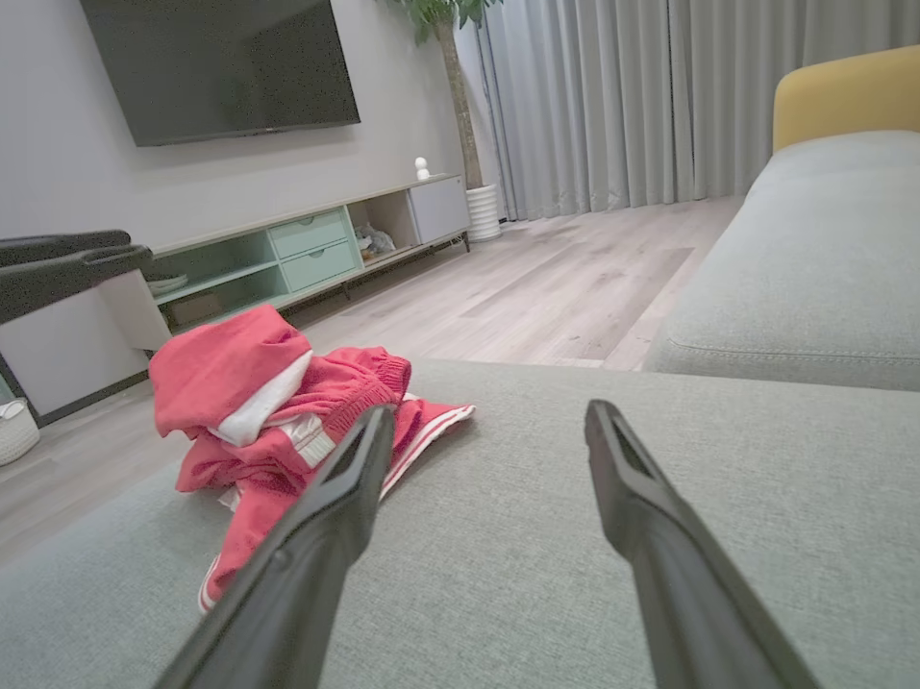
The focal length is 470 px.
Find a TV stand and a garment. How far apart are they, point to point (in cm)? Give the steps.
TV stand: pixel (283, 259), depth ≈ 207.4 cm
Garment: pixel (265, 402), depth ≈ 29.1 cm
Offset across the image ≈ 92.3 cm
Depth offset = 207.4 - 29.1 = 178.3 cm
Distance = √(offset across the image² + depth offset²) = √(92.3² + 178.3²) = 200.8 cm
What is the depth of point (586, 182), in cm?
364.0
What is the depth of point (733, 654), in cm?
5.6
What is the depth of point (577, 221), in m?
3.424
